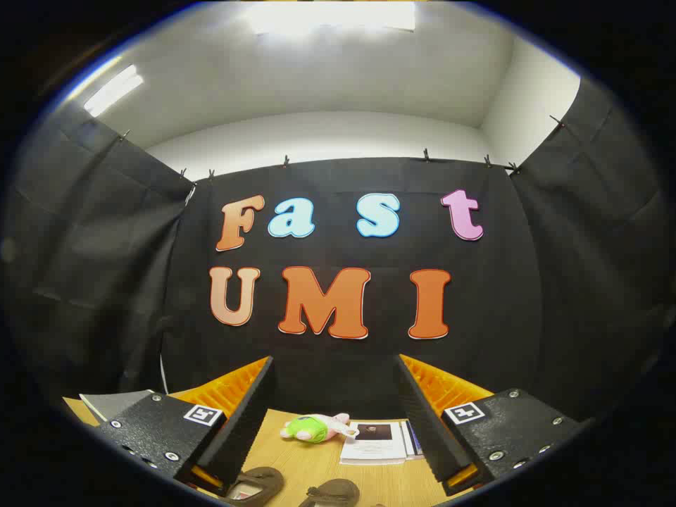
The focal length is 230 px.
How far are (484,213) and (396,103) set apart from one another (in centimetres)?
197.5

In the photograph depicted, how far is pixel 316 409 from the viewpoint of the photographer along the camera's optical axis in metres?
0.713

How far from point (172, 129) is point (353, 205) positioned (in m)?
3.040

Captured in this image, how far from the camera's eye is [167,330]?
35.70 inches

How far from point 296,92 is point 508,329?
2.848 m

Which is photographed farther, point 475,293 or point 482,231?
point 482,231

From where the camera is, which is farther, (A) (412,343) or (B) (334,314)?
(B) (334,314)

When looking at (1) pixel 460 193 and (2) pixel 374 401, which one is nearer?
(2) pixel 374 401

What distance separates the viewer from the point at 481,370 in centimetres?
67.5

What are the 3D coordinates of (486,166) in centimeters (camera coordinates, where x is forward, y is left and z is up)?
(107.3, -88.1, 60.4)

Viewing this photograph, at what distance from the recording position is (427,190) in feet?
3.445

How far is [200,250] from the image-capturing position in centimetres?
110.9

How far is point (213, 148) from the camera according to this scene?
2068 millimetres

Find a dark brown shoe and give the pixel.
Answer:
[257,484]

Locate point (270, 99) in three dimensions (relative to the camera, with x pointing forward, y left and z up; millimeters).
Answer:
(1926, 746, 1968)

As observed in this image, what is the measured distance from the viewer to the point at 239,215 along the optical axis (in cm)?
116.8

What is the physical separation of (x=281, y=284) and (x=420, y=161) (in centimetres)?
103.6

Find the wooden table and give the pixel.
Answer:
(321, 468)

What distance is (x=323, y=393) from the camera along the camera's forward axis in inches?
29.26
